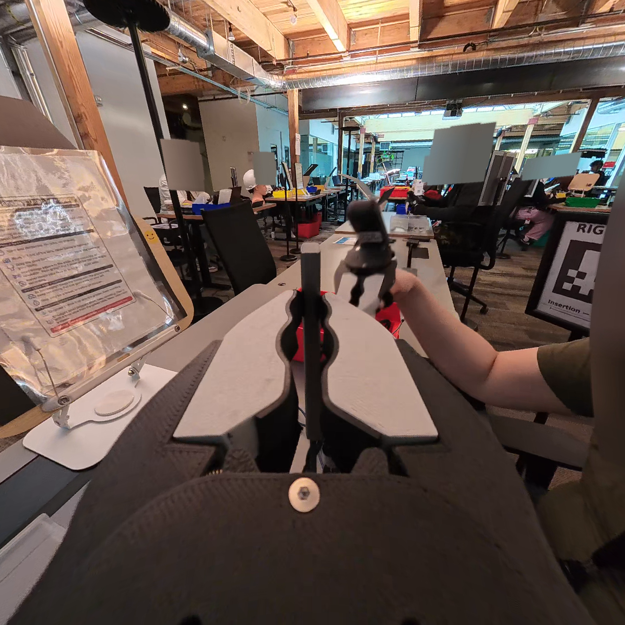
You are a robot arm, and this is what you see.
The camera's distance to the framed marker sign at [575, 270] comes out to 2.3 feet.
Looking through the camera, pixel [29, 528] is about 0.8 feet away.
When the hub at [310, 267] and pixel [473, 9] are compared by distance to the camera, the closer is the hub at [310, 267].
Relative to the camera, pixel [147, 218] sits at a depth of 8.1 feet.
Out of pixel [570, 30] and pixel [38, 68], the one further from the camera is pixel [570, 30].
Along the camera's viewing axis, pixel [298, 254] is 13.1 feet out.
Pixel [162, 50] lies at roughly 13.9 feet from the camera.
